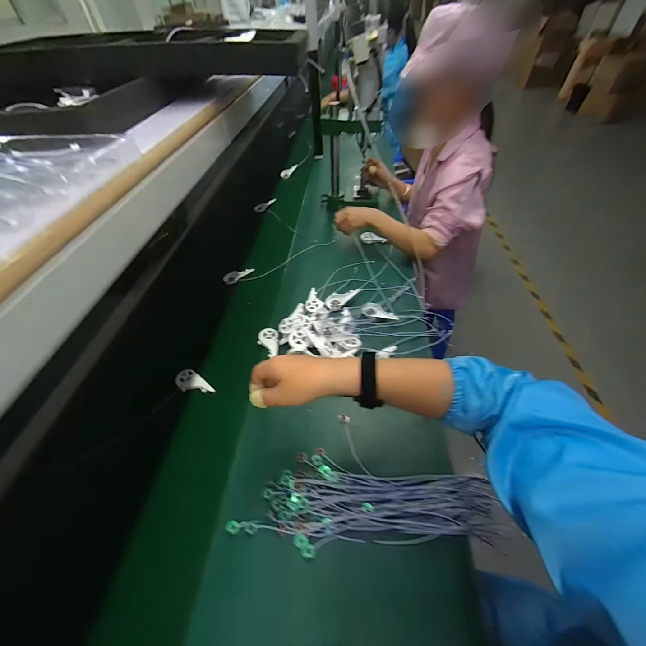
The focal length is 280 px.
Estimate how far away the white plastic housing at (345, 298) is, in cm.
75.8
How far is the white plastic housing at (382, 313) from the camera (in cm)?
72.6
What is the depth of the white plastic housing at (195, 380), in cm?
62.7
